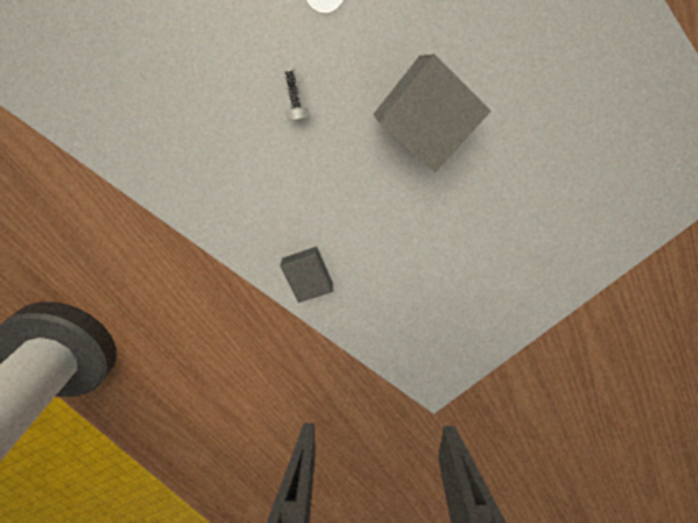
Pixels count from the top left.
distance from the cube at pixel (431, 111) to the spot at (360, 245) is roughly 121 millimeters
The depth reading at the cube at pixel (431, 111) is 230 millimeters.
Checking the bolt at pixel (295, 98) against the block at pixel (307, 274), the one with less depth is the bolt.
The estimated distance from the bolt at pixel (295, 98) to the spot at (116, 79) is 117 millimeters.
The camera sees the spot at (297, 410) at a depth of 395 millimeters.
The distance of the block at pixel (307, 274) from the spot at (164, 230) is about 115 millimeters.
